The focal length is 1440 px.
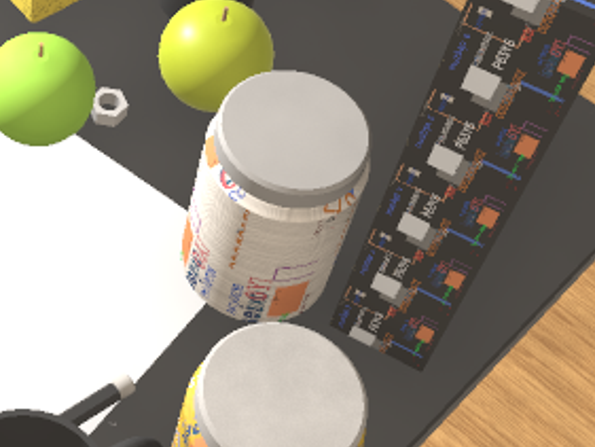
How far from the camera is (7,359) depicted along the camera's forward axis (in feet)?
2.38

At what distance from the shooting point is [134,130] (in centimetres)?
82.3

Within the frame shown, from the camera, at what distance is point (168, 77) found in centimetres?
81.1

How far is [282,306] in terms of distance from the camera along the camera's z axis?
0.75 metres
